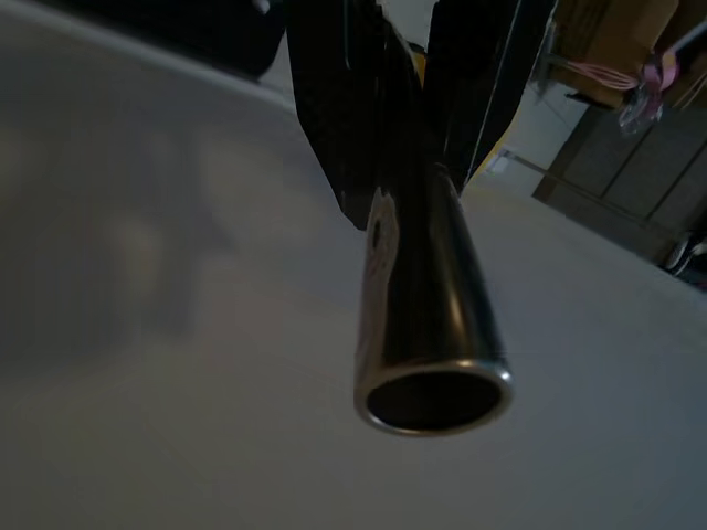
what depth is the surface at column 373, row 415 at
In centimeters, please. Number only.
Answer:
6.7
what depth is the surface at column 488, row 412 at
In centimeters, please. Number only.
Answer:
6.7
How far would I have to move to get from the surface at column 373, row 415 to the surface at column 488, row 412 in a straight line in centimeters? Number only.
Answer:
1.7
